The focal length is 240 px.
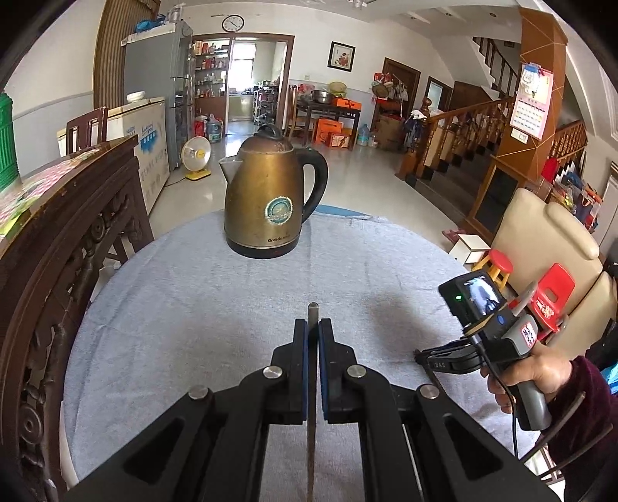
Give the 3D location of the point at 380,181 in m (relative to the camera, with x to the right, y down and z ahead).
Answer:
(0.888, -1.027, 2.694)

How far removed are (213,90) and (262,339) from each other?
4401mm

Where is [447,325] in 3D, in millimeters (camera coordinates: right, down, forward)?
(256, 112, 373)

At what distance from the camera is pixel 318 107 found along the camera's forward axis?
312.2 centimetres

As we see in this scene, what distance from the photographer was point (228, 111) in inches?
141.19

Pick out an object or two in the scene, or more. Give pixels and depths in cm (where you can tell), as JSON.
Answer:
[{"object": "tabletop", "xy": [193, 328], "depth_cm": 30.6}, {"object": "brass-coloured electric kettle", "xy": [267, 201], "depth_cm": 37.6}, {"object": "carved dark wooden sideboard", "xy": [58, 232]}]

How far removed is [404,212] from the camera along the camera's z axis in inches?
83.84

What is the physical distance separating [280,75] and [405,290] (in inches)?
174.75

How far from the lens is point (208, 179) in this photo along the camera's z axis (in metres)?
2.103

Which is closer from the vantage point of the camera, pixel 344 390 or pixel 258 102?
pixel 344 390

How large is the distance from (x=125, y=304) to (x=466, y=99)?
245.37 inches

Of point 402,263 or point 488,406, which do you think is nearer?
point 488,406

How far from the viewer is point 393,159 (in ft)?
12.222

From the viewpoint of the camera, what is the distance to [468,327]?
179mm

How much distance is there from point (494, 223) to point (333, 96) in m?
2.972

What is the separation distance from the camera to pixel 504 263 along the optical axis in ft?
4.408

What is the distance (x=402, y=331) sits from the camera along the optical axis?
0.354 meters
